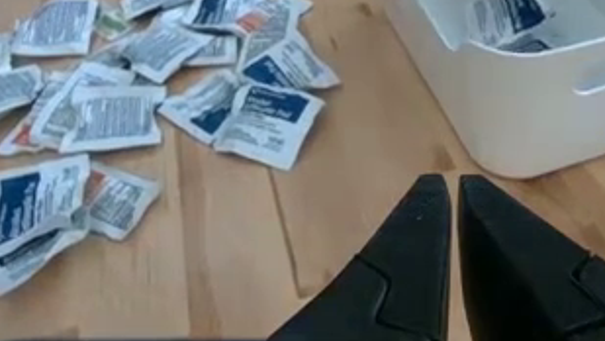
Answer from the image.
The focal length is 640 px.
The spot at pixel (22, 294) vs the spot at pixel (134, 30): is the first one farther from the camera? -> no
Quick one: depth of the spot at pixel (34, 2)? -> Its depth is about 0.482 meters.
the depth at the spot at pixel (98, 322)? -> 0.282 meters, roughly.
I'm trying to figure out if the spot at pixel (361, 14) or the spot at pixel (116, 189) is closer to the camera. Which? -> The spot at pixel (116, 189), I think.
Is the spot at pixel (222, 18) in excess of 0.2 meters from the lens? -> yes
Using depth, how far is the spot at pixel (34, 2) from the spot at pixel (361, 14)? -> Around 0.242 meters.
